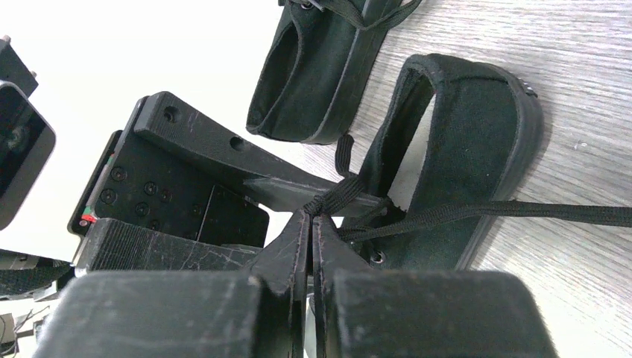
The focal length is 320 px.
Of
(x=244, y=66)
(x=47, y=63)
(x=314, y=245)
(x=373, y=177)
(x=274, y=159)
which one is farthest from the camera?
(x=47, y=63)

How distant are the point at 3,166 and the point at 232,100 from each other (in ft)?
1.224

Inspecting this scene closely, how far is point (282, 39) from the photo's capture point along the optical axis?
0.796 ft

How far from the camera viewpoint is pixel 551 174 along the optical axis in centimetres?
15.7

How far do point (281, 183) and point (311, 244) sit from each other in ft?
0.192

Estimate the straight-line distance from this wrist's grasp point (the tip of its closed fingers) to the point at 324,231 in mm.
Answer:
39

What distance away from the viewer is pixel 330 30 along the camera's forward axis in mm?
224

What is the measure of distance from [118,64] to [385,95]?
59.6cm

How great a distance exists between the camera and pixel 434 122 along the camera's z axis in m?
0.132

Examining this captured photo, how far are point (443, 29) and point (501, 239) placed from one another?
0.131m

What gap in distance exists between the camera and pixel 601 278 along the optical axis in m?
0.143

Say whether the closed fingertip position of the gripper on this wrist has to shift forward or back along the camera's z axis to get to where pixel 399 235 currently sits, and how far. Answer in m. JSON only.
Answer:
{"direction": "forward", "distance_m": 0.024}

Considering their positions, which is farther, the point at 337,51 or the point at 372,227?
the point at 337,51

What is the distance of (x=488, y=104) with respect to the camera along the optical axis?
0.135 meters

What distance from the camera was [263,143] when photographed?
0.396 metres

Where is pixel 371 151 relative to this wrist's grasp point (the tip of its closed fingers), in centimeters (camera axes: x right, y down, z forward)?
(3.2, -3.2, 2.4)

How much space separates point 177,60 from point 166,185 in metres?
0.615

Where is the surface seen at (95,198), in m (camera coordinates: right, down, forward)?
(-0.088, 0.007, 0.127)

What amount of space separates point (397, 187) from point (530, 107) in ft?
0.267

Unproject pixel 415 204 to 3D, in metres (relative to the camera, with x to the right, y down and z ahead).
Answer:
(0.046, 0.012, 0.152)

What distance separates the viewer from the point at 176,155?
0.153 meters

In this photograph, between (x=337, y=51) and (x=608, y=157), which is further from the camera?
(x=337, y=51)

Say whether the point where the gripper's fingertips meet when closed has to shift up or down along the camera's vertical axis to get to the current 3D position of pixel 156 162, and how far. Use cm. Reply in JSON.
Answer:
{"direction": "up", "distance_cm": 2.5}

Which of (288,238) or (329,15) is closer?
(288,238)

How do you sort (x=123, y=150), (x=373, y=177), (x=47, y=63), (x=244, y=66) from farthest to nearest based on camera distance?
(x=47, y=63)
(x=244, y=66)
(x=373, y=177)
(x=123, y=150)

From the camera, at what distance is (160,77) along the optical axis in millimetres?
663

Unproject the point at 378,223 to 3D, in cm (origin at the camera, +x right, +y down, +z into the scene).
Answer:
(3.5, 2.4, 18.2)
